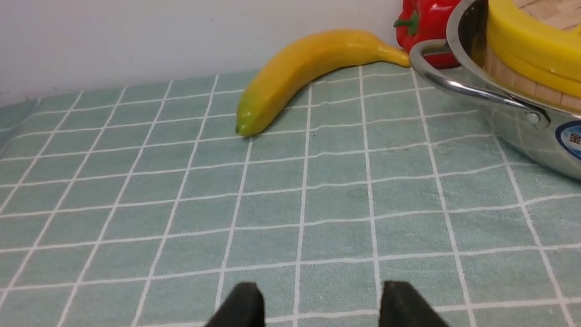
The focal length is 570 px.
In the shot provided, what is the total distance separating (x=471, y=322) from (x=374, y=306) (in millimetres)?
51

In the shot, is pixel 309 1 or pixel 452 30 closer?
pixel 452 30

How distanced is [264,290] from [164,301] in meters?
0.060

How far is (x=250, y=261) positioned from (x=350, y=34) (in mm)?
263

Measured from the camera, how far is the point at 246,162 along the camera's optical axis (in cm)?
44.2

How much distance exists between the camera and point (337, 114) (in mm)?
478

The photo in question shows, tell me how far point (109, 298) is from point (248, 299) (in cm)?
26.9

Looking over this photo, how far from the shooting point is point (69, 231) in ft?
1.335

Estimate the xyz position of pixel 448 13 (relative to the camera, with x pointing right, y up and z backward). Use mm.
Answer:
(130, 123, -472)

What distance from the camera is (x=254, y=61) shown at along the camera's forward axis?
57.8cm

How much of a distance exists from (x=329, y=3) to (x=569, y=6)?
24.7cm

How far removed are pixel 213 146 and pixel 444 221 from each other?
0.202 metres

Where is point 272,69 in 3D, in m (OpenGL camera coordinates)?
(-0.015, 0.080, -0.495)

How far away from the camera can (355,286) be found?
1.060ft

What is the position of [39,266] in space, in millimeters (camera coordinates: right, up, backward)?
(-164, -67, -382)

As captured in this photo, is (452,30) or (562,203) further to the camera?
(452,30)

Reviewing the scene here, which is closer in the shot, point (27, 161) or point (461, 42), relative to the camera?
point (461, 42)

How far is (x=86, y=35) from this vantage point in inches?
22.39

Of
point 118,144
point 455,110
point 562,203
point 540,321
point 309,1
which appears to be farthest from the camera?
point 309,1

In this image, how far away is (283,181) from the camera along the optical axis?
41.5cm

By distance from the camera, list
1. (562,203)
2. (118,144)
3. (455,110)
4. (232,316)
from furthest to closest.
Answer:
(118,144), (455,110), (562,203), (232,316)

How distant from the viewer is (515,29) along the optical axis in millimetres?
329

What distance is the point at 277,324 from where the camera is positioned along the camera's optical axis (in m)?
0.310
